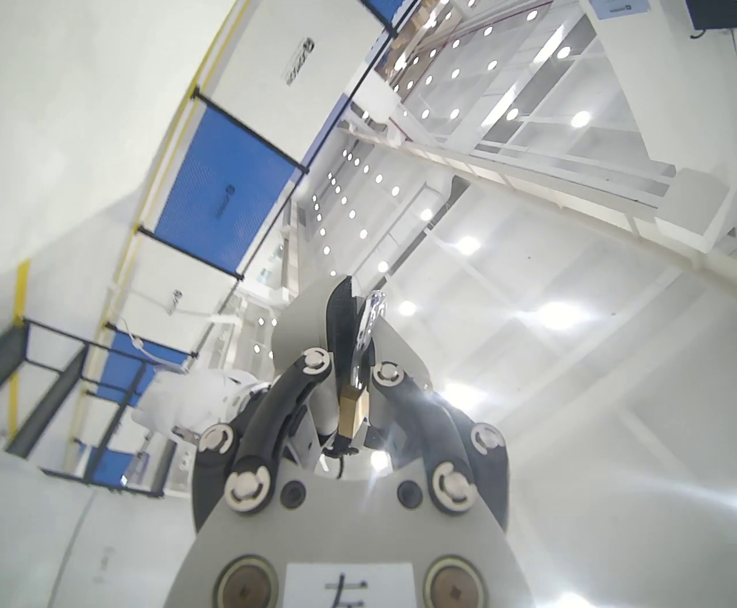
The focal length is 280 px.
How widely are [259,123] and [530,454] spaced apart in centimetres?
687.5

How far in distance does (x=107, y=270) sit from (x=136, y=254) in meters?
0.380

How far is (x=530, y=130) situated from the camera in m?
7.522

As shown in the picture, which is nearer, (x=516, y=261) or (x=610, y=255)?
(x=610, y=255)

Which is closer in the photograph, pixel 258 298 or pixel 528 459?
pixel 528 459

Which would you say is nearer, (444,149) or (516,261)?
(516,261)

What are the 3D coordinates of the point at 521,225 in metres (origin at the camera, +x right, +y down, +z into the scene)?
(4.395, -2.105, 7.270)

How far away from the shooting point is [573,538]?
13.561 ft

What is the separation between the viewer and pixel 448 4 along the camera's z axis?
9975mm

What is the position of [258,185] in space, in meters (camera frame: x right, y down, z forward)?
(-1.034, -1.218, 2.806)

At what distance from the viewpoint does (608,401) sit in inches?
171.32

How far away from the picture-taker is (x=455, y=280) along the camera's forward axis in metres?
8.251

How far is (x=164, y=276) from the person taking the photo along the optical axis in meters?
3.176

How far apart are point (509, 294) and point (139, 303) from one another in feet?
24.869

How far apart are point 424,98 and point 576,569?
555.91 inches

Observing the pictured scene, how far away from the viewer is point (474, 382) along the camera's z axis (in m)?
7.004

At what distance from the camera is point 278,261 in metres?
10.418
